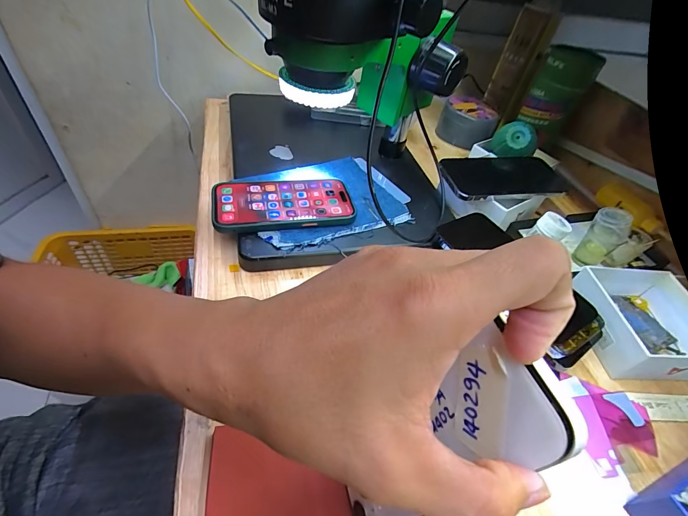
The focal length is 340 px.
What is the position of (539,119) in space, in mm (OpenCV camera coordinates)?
(292, -207, 507)

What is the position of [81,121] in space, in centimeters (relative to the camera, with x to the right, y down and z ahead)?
(-47.3, -24.6, 61.2)

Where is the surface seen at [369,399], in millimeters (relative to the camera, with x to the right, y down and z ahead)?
(8, 45, 107)

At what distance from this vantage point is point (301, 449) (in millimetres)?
109

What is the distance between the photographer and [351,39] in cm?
26.4

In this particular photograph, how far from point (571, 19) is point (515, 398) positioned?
31.48 inches

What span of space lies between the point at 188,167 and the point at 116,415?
1.725ft

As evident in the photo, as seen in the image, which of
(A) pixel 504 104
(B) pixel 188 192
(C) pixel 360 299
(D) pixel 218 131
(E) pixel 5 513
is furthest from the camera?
(B) pixel 188 192

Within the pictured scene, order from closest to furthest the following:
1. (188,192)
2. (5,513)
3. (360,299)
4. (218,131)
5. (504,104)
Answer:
1. (360,299)
2. (5,513)
3. (218,131)
4. (504,104)
5. (188,192)

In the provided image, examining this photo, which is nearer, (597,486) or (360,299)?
(360,299)

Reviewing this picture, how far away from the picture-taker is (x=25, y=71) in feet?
1.786

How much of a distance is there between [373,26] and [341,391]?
0.266m

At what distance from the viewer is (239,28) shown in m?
0.595

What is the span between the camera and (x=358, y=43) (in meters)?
0.270

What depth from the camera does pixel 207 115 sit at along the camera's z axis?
0.521 m

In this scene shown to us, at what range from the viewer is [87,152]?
65.8 cm

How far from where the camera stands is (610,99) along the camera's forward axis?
0.471 metres

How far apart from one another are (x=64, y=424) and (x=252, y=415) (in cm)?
34.7

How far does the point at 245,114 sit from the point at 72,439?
1.504 feet

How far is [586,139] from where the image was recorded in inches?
20.49

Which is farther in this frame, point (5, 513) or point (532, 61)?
point (532, 61)

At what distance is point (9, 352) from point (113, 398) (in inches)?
7.42

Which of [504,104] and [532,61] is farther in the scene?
[504,104]
